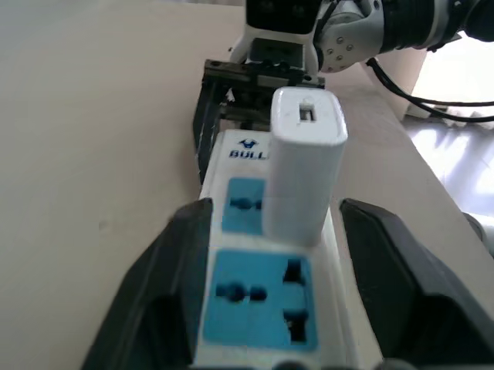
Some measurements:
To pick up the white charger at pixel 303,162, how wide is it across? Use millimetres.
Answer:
about 22mm
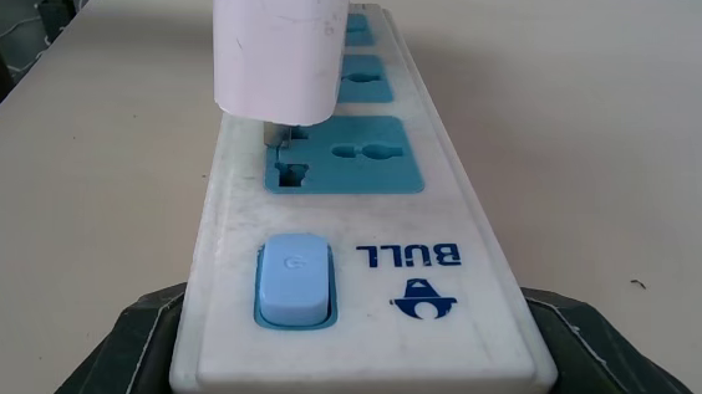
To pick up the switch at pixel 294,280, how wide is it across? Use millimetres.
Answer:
about 11mm
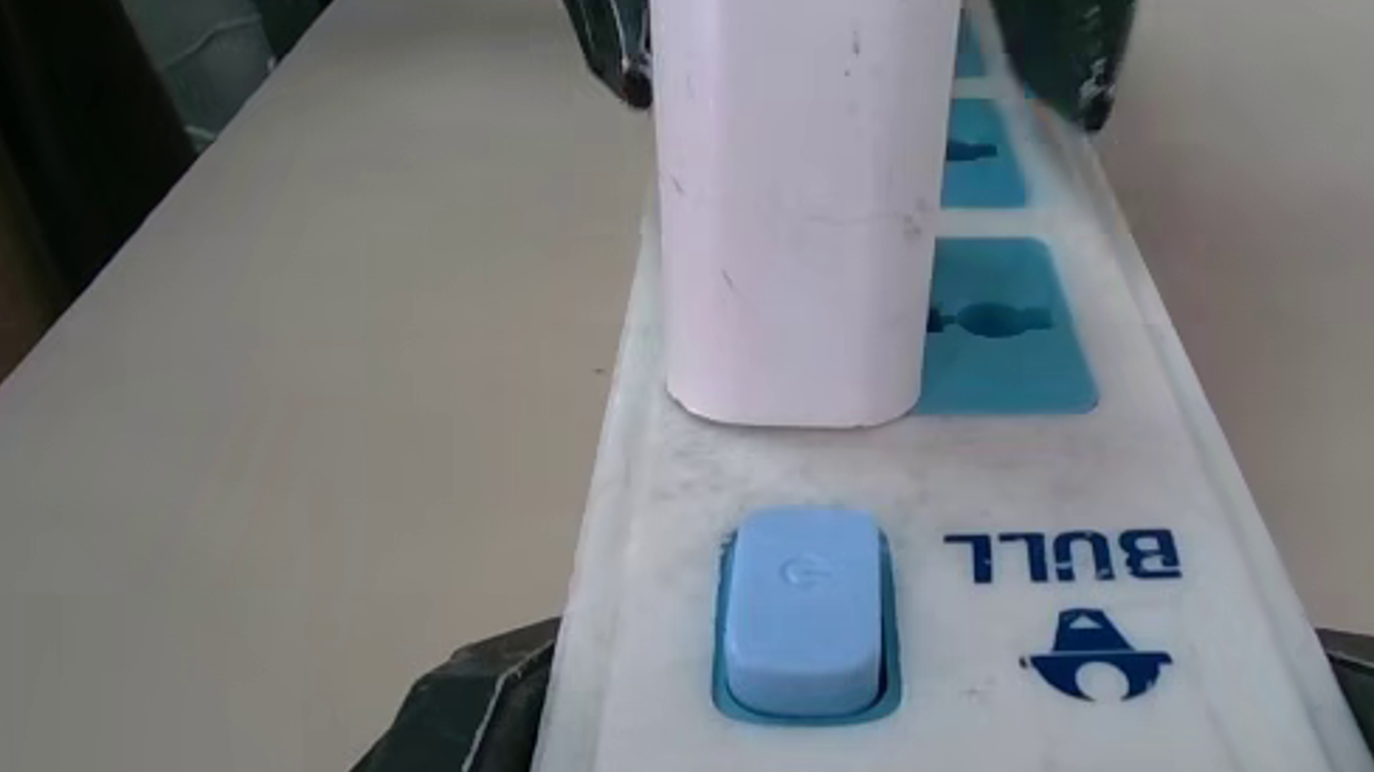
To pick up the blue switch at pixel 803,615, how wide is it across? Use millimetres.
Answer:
about 12mm
